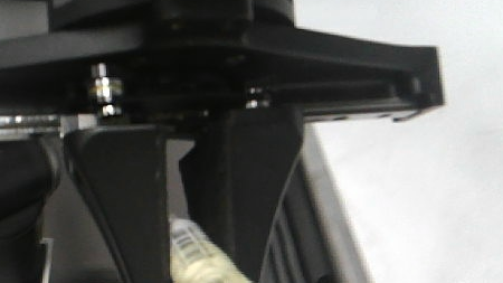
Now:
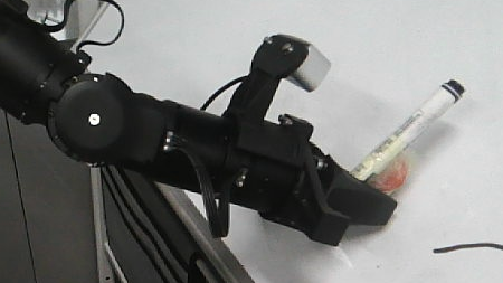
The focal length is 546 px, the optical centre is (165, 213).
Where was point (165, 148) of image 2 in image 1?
moved
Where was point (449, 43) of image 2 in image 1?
out of view
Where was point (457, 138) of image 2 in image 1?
out of view
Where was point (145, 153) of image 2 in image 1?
moved
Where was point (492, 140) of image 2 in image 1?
out of view
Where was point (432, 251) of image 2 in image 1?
out of view
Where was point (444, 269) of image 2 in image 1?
out of view
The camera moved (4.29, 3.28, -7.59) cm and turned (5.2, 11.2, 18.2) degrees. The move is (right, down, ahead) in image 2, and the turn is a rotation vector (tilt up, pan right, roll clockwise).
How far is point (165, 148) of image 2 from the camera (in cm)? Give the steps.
Match in image 1: it moved, so can't triangulate
Estimated depth ≈ 33.8 cm
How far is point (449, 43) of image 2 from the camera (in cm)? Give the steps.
Match in image 1: out of view, so can't triangulate
Estimated depth ≈ 41.9 cm
